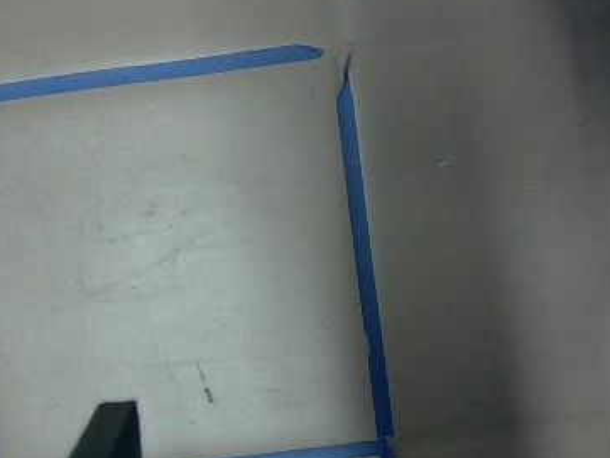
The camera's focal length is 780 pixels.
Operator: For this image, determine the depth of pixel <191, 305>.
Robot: about 0.467 metres
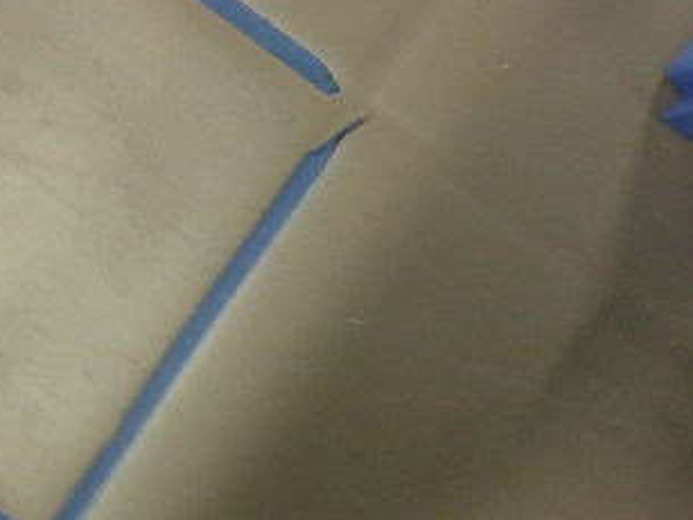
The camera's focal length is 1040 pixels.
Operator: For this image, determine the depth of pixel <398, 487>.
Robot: about 0.446 metres
